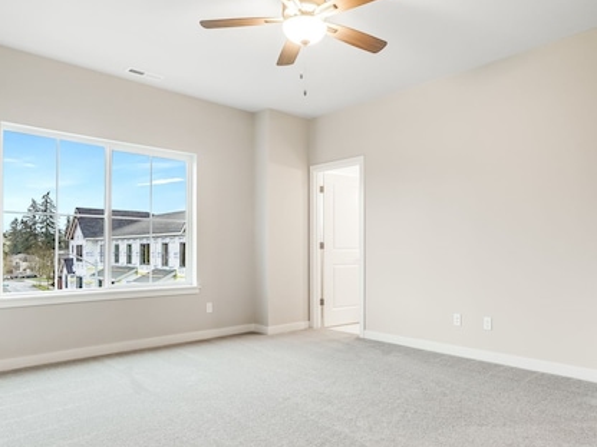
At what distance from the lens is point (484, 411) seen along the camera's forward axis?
2.74 m

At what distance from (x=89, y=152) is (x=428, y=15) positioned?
346cm

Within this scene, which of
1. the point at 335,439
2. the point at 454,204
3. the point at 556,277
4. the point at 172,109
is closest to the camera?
the point at 335,439

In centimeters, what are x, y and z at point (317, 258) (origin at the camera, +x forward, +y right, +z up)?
(590, 27, -49)

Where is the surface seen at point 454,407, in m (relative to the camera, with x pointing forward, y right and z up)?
(2.83, 1.05, -1.24)

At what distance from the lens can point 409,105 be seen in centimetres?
482

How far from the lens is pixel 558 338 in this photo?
354 centimetres

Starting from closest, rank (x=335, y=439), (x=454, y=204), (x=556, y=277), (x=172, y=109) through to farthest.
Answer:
1. (x=335, y=439)
2. (x=556, y=277)
3. (x=454, y=204)
4. (x=172, y=109)

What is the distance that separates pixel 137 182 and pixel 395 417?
3708 mm

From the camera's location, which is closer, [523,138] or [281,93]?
[523,138]

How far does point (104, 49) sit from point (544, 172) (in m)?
3.98

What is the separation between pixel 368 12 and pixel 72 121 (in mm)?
2954

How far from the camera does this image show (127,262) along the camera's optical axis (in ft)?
15.9

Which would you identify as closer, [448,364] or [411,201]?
[448,364]

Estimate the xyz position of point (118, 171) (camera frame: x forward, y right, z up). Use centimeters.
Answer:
(485, -191, 54)

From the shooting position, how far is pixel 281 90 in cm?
500

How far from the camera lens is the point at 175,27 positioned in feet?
12.0

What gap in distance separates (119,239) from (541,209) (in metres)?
4.18

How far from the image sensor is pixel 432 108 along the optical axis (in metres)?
4.59

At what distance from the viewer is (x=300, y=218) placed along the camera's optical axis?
5.90 m

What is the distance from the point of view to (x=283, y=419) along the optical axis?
2.70 m

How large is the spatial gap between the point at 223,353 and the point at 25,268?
1.99m

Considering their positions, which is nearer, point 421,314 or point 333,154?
point 421,314
